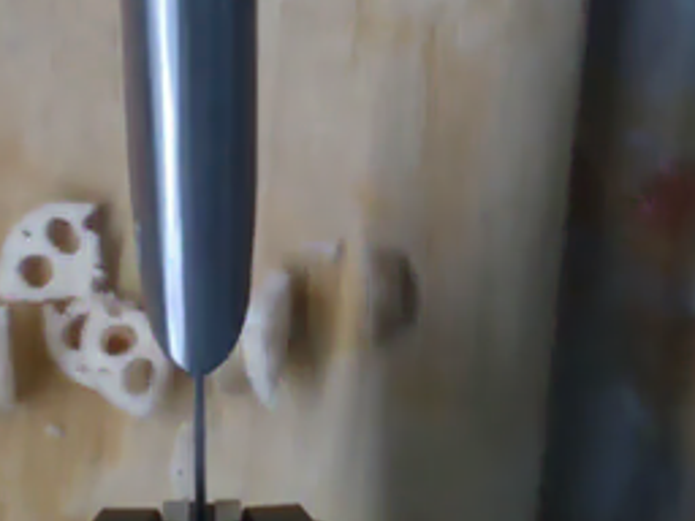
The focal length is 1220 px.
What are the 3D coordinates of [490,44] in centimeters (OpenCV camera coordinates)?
(3.6, -5.5, 31.6)

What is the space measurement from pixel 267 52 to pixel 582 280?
11.0cm

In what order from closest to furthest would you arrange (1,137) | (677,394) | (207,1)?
(207,1) < (1,137) < (677,394)

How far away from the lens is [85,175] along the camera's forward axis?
31.4 centimetres

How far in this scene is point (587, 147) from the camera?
1.125ft

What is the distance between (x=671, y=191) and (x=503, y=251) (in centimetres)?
5.5

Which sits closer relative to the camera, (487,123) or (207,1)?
(207,1)

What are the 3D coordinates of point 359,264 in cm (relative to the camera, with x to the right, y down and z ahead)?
(0.3, 0.1, 32.4)

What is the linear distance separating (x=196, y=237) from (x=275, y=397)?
0.182 meters

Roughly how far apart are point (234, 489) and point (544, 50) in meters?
0.142

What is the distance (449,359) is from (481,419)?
0.019 meters

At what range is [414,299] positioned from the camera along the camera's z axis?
0.327m

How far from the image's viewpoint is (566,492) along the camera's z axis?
360mm

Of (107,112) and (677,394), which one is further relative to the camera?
(677,394)

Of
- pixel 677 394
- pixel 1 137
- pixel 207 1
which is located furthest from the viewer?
pixel 677 394

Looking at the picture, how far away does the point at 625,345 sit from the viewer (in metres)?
0.354

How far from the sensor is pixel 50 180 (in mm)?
314

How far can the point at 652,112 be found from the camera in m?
0.343

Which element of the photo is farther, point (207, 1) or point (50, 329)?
point (50, 329)

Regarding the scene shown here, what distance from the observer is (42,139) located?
312mm

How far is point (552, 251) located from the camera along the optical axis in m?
0.328

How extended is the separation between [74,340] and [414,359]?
9.0cm

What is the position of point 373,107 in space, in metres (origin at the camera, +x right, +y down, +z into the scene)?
(0.007, -0.040, 0.317)
